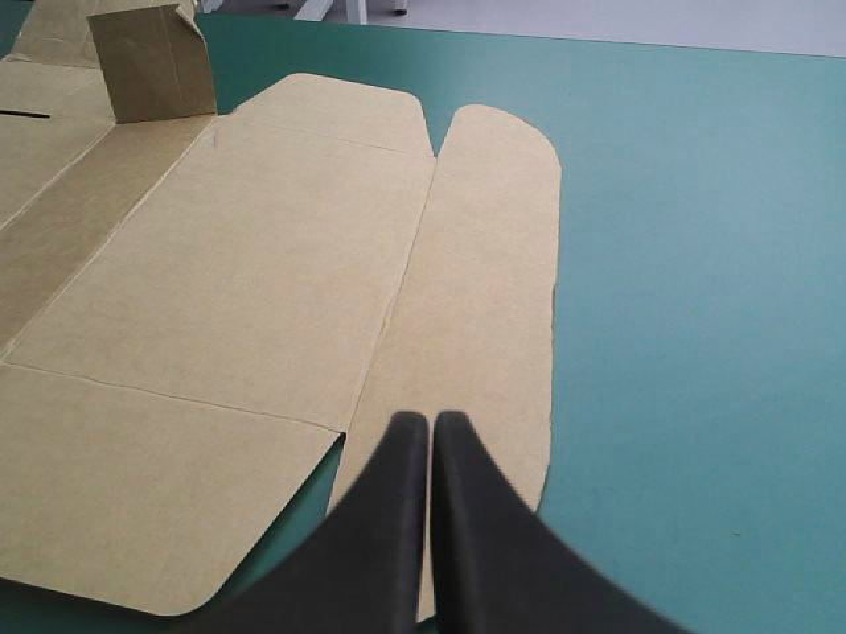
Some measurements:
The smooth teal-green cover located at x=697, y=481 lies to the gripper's right.
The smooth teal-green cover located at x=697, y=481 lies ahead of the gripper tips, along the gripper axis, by 0.151 meters.
